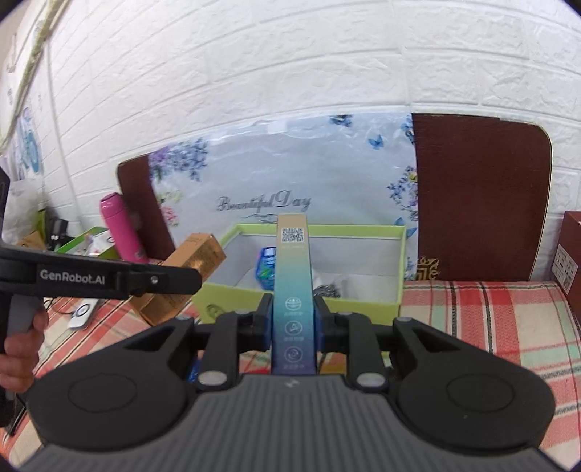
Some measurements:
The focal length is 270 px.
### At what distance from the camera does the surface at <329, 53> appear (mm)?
around 308 mm

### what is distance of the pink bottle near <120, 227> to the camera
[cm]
around 54.7 cm

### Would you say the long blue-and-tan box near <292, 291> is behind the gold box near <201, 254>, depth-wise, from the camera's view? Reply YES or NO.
NO

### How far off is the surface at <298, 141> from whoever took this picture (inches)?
around 14.3 in

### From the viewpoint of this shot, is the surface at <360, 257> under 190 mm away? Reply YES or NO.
NO

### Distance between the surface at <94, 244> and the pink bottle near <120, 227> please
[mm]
around 170 mm

